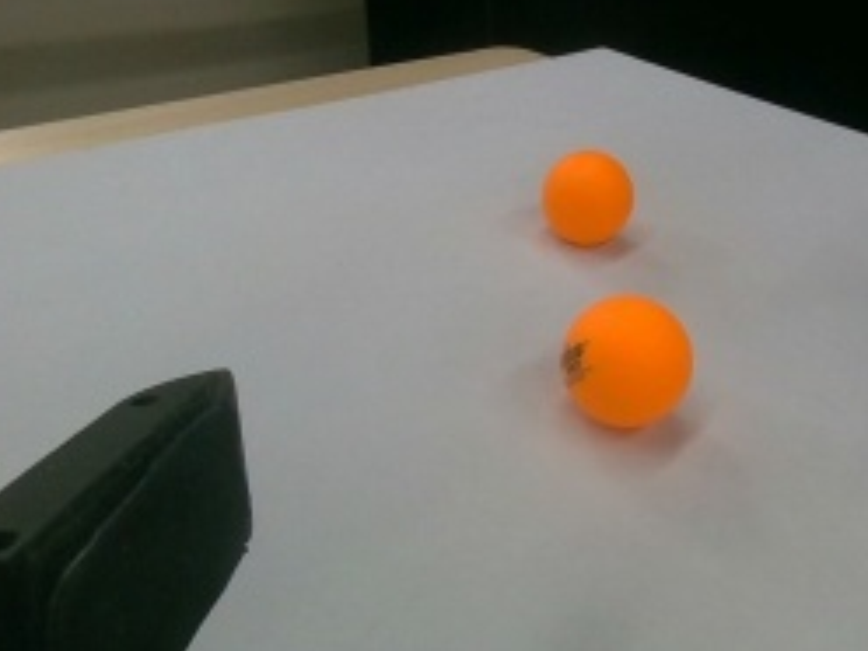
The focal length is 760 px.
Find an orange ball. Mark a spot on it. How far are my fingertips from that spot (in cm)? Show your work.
Where the fingertips would meet: at (590, 401), depth ≈ 11.4 cm
Orange ball: at (624, 355), depth ≈ 21.6 cm
Ahead = object depth - fingertip depth = 21.6 - 11.4 = 10.2 cm
Right of the fingertips ≈ 1.8 cm
Down from the fingertips ≈ -0.6 cm
Straight-line distance = sqrt(ahead^2 + right^2 + down^2) = sqrt(10.2^2 + 1.8^2 + (-0.6)^2) = 10.4 cm
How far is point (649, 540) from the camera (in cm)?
20.4
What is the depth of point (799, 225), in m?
0.378
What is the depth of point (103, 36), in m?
1.355
